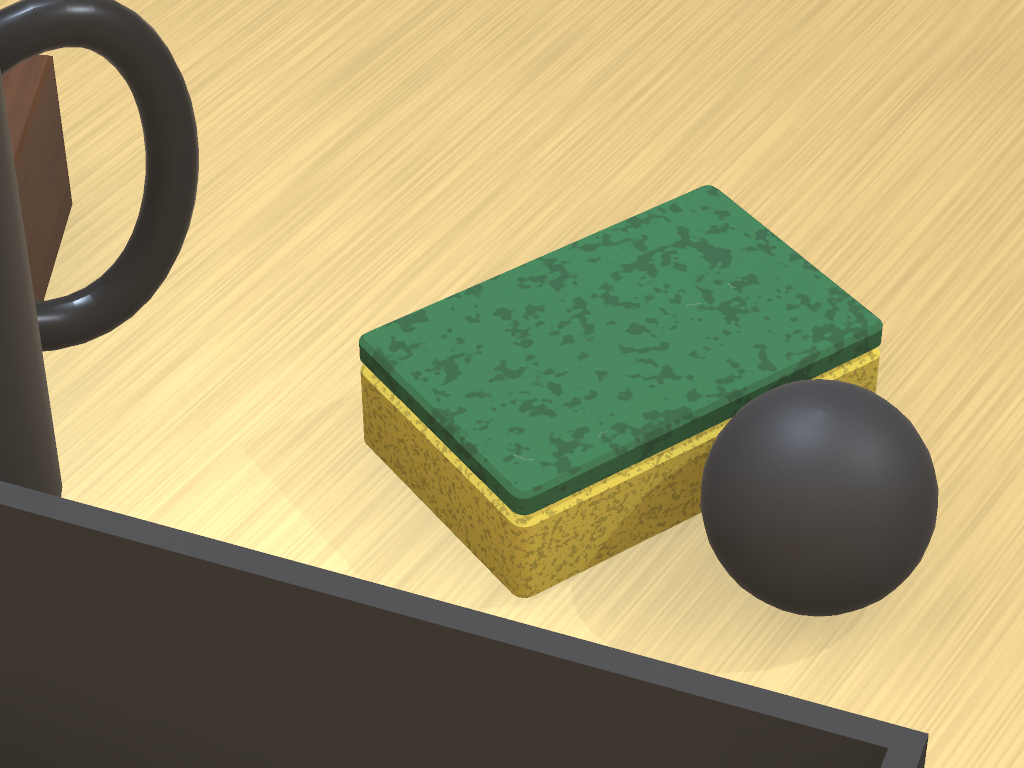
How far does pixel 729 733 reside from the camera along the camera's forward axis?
0.41 metres

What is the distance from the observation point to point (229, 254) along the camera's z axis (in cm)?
60.6

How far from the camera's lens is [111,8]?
0.51 m

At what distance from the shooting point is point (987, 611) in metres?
0.53

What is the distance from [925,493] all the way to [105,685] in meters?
0.15

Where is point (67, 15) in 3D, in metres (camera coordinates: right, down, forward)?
(-0.078, -0.065, 0.502)

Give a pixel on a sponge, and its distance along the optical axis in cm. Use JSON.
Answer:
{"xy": [600, 382], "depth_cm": 53.1}

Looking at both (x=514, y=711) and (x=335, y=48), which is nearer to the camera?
(x=514, y=711)

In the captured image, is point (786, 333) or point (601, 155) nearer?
point (786, 333)

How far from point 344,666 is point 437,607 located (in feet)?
0.07

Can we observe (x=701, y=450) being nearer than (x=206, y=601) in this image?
No

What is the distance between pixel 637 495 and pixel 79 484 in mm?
110

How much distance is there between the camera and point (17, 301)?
50.5 cm

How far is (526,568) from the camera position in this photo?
1.706ft

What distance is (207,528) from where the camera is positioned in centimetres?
54.2

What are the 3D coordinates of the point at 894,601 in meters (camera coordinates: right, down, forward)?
(0.071, 0.040, 0.527)

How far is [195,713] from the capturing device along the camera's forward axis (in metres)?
0.45

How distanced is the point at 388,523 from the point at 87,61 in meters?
0.17
